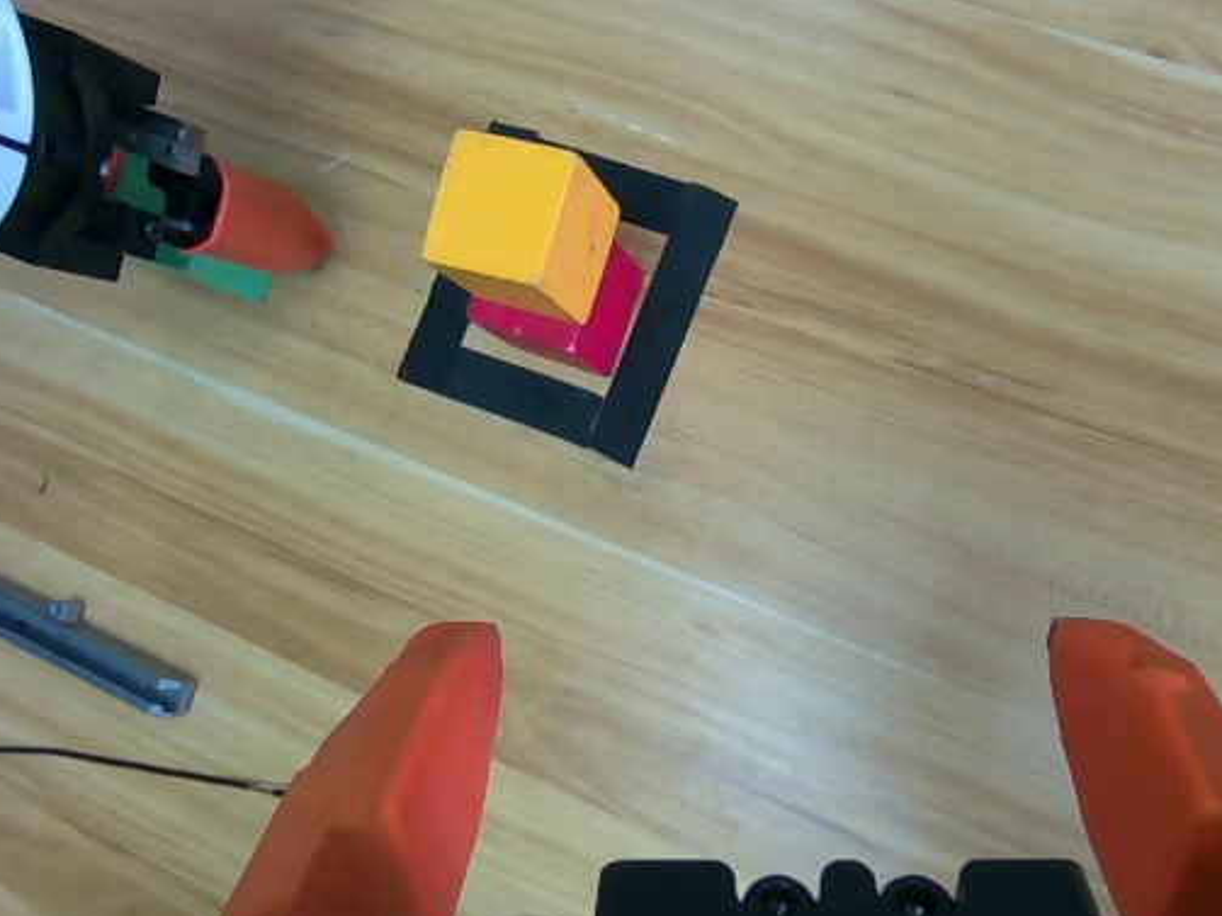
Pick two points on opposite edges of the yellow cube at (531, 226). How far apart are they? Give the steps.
Real size ~ 5.3 cm
Endpoints: (436, 200), (612, 249)
Size in the image = sqrt((612 - 436)**2 + (249 - 200)**2) = 183 px
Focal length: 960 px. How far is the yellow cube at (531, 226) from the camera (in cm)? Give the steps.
Distance = focal length * real size / size in the image = 960 * 5.3 / 183 = 27.8 cm
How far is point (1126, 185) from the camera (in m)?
0.313
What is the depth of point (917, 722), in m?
0.327
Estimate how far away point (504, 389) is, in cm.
35.6
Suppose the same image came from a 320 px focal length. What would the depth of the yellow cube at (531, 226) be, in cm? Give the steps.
Distance = focal length * real size / size in the image = 320 * 5.3 / 183 = 9.3 cm
